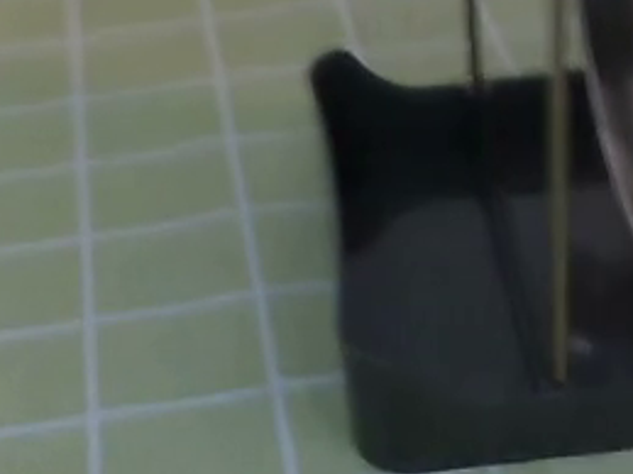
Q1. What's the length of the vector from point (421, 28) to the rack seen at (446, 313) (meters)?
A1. About 0.167 meters

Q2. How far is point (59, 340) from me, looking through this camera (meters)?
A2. About 0.430 meters

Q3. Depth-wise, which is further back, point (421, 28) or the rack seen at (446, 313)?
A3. Point (421, 28)

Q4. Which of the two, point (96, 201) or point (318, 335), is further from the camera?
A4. Point (96, 201)

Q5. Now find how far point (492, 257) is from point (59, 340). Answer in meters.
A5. About 0.130 meters

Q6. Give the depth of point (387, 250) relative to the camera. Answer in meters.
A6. About 0.452 meters

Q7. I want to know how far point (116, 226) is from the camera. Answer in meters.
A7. About 0.475 meters

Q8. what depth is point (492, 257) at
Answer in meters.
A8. About 0.443 meters

